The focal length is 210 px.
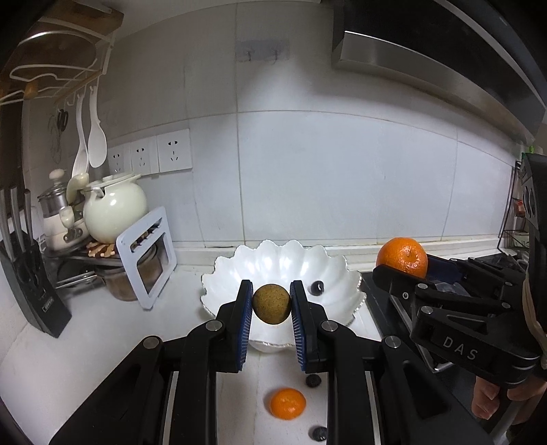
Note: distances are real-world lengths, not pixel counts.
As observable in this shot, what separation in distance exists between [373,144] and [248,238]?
372 millimetres

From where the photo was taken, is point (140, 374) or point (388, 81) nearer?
point (140, 374)

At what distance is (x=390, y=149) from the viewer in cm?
40.5

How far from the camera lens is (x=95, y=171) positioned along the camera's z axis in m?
0.43

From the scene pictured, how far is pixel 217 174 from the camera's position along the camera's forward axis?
17.47 inches

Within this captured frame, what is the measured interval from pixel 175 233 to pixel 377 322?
50.5 cm

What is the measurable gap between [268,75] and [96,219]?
453mm

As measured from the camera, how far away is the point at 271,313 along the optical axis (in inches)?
4.14

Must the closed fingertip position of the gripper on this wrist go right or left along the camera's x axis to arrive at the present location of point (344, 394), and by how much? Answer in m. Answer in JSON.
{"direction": "right", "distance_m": 0.020}

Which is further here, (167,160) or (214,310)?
(167,160)

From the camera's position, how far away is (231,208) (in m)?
0.48

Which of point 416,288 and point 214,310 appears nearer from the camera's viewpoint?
point 416,288

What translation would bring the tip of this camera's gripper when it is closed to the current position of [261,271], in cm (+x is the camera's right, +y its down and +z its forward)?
(-2.1, 5.1, 32.5)

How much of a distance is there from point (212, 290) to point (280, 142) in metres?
0.32

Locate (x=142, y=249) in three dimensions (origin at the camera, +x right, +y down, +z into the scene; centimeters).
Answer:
(-24.8, 3.2, 35.2)

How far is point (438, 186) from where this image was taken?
0.43 metres

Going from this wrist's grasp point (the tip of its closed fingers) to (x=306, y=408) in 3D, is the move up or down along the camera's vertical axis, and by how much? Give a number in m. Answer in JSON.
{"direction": "down", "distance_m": 0.194}

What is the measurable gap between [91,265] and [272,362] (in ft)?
1.47

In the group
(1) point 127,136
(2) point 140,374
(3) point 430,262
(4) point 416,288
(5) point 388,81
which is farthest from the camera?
(1) point 127,136

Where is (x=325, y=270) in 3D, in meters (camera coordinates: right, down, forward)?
(0.116, 0.081, 0.437)

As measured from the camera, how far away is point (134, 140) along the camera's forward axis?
0.40 meters

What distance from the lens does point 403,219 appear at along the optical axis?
479mm

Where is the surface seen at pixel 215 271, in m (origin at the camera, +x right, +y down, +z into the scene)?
(-0.108, 0.075, 0.392)

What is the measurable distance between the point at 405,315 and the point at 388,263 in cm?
26.8

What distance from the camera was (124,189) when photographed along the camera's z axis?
1.112 ft

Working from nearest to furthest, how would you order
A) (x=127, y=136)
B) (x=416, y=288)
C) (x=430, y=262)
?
(x=416, y=288), (x=430, y=262), (x=127, y=136)

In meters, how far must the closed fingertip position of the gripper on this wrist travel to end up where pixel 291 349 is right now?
0.23
